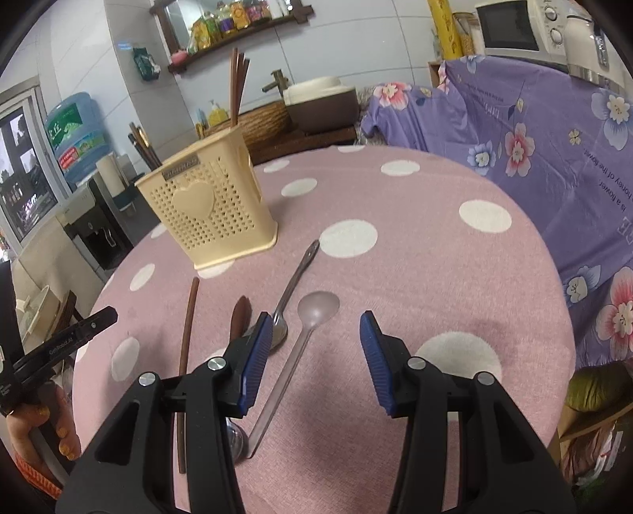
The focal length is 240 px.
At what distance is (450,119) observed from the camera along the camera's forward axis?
639 millimetres

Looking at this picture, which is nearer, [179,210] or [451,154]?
[179,210]

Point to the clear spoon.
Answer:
(305, 328)

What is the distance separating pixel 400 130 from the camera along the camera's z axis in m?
0.643

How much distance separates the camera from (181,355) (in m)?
0.212

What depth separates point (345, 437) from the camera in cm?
12.7

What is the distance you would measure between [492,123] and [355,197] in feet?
2.131

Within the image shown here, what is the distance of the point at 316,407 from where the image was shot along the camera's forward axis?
0.149 metres

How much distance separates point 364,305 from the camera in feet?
0.679

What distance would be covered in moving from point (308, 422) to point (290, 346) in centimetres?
6.9

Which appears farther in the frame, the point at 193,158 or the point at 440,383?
the point at 193,158

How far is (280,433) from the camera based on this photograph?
0.455 ft

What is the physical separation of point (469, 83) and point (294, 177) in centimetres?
78.5

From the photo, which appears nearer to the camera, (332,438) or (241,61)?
(332,438)

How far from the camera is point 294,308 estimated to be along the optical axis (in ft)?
0.742

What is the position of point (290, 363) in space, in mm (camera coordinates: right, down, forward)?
(-20, 87, 182)

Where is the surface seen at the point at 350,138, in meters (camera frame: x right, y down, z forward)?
(0.112, -0.381, 0.724)

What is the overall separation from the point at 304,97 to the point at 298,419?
76.4 centimetres

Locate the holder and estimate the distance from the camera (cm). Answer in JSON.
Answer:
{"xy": [210, 210], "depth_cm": 26.6}
